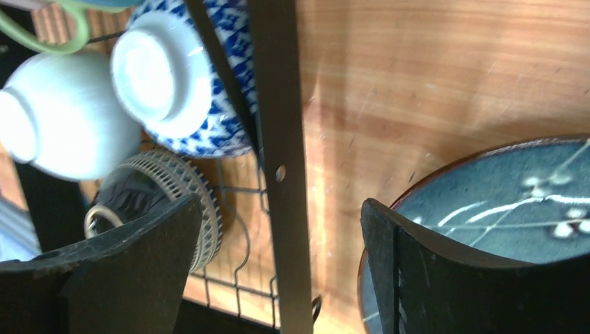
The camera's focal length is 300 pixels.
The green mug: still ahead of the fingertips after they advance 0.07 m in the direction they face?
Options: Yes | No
Yes
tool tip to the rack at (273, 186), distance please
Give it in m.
0.016 m
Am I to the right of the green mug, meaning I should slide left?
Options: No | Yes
Yes
